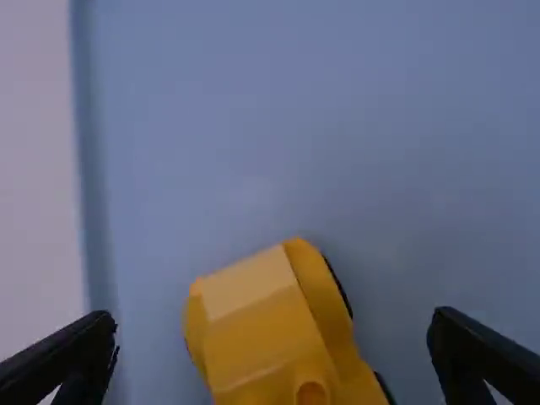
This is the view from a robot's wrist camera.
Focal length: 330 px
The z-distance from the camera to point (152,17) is 18.5 cm.
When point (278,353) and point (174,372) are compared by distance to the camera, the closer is point (278,353).
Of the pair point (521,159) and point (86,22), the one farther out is point (86,22).
